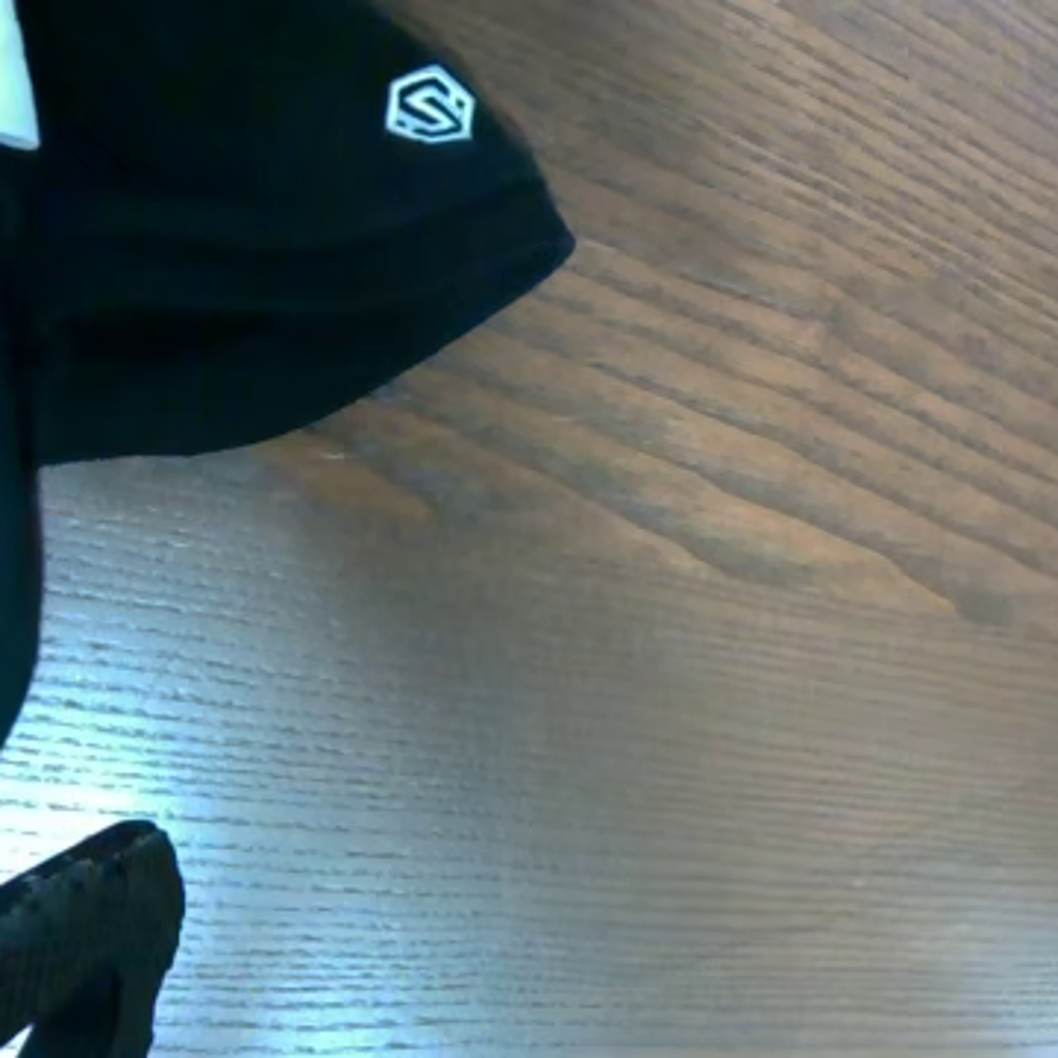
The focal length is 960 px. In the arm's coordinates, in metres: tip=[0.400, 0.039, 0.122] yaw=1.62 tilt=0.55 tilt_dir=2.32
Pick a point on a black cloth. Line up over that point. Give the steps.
Black cloth: at (133, 292)
Going straight down, the gripper lands at: (377, 619)
Error right in the image ≈ -0.045 m
Error up in the image ≈ 0.066 m
Image right, in the arm's axes = (cos(yaw), sin(yaw)) = (cos(1.62), sin(1.62)) = (-0.049, 0.999)
Image up, in the arm's axes = (-sin(yaw), cos(yaw)) = (-0.999, -0.049)
Move = error right × image right + error up × image up = -0.045 × (-0.049, 0.999) + 0.066 × (-0.999, -0.049) = (-0.064, -0.048) m
New position = tip + move = (0.400, 0.039) + (-0.064, -0.048) = (0.336, -0.009) m
Distance to move = √((-0.064)² + (-0.048)²) = 0.080 m
Already lined up (within 0.02 m)? 0.080 ≥ 0.02, so no
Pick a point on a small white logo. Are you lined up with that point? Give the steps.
Small white logo: at (433, 104)
Going straight down, the gripper lands at: (377, 619)
Error right in the image ≈ 0.010 m
Error up in the image ≈ 0.108 m
Image right, in the arm's axes = (cos(yaw), sin(yaw)) = (cos(1.62), sin(1.62)) = (-0.049, 0.999)
Image up, in the arm's axes = (-sin(yaw), cos(yaw)) = (-0.999, -0.049)
Move = error right × image right + error up × image up = 0.010 × (-0.049, 0.999) + 0.108 × (-0.999, -0.049) = (-0.108, 0.005) m
New position = tip + move = (0.400, 0.039) + (-0.108, 0.005) = (0.292, 0.044) m
Distance to move = √((-0.108)² + 0.005²) = 0.108 m
Lined up (within 0.02 m)? 0.108 ≥ 0.02, so no
